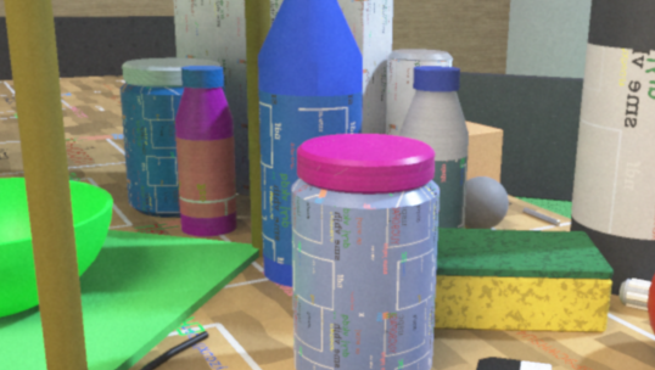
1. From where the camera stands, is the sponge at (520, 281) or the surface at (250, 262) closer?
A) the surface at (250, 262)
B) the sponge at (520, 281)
B)
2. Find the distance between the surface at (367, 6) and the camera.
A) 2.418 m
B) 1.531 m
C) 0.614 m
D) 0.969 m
C)
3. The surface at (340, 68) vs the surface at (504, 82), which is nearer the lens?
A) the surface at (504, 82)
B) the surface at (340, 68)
B)
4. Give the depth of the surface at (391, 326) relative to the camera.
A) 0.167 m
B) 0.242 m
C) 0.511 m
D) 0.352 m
D)
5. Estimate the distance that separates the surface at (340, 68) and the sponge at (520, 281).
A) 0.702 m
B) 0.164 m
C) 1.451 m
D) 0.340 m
B)
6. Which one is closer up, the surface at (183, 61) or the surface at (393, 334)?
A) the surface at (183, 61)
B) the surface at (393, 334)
B)
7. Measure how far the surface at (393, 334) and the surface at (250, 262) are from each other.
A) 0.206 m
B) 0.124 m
A)
